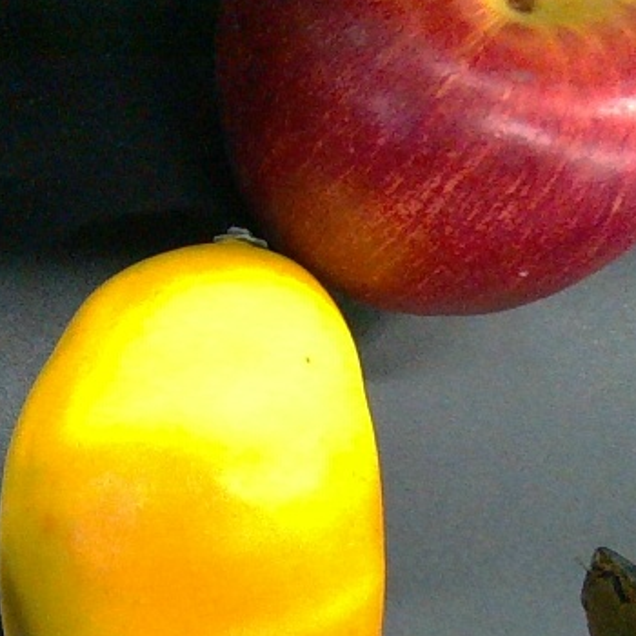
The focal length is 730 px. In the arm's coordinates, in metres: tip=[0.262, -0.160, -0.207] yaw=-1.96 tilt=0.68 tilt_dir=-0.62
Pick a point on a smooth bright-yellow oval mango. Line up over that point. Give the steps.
Smooth bright-yellow oval mango: at (193, 542)
Spot straight below the gripper: (270, 567)
Error right in the picture ≈ -0.012 m
Error up in the picture ≈ 0.004 m
Picture right, in the arm's axes = (cos(yaw), sin(yaw)) = (cos(-1.96), sin(-1.96)) = (-0.379, -0.925)
Picture up, in the arm's axes = (-sin(yaw), cos(yaw)) = (0.925, -0.379)
Move = error right × picture right + error up × picture up = -0.012 × (-0.379, -0.925) + 0.004 × (0.925, -0.379) = (0.008, 0.010) m
New position = tip + move = (0.262, -0.160) + (0.008, 0.010) = (0.270, -0.150) m
Length of the move = √(0.008² + 0.010²) = 0.013 m
Lined up already (within 0.02 m)? 0.013 < 0.02, so yes
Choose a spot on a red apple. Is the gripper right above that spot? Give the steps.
Red apple: at (486, 122)
Spot straight below the gripper: (270, 567)
Error right in the picture ≈ 0.018 m
Error up in the picture ≈ 0.053 m
Picture right, in the arm's axes = (cos(yaw), sin(yaw)) = (cos(-1.96), sin(-1.96)) = (-0.379, -0.925)
Picture up, in the arm's axes = (-sin(yaw), cos(yaw)) = (0.925, -0.379)
Move = error right × picture right + error up × picture up = 0.018 × (-0.379, -0.925) + 0.053 × (0.925, -0.379) = (0.042, -0.037) m
New position = tip + move = (0.262, -0.160) + (0.042, -0.037) = (0.304, -0.197) m
Length of the move = √(0.042² + (-0.037)²) = 0.056 m
Lined up (within 0.02 m)? 0.056 ≥ 0.02, so no
